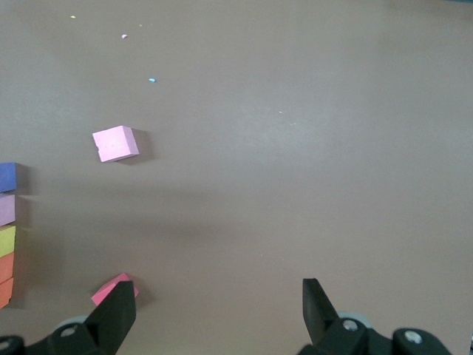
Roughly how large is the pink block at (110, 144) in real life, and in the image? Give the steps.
True size ≈ 7.2 cm
Edge pixels: (98, 148), (134, 138)
Size in the image = √((134 - 98)² + (148 - 138)²) = 37 px
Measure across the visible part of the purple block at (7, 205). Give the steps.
True size ≈ 6.3 cm
Edge pixels: (7, 194), (7, 223)
Size in the image = 223 - 194 = 29 px
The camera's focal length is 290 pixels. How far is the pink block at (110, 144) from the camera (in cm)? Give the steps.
Distance = focal length × true size / size in the image = 290 × 7.2 / 37 = 56.4 cm
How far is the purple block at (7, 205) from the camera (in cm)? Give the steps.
Distance = focal length × true size / size in the image = 290 × 6.3 / 29 = 63.0 cm
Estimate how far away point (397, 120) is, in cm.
64.2
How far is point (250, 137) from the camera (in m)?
0.636
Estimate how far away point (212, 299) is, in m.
0.668
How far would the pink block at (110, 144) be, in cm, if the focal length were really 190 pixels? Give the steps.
Distance = focal length × true size / size in the image = 190 × 7.2 / 37 = 37.0 cm
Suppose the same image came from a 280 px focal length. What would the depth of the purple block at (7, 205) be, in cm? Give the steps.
Distance = focal length × true size / size in the image = 280 × 6.3 / 29 = 60.8 cm
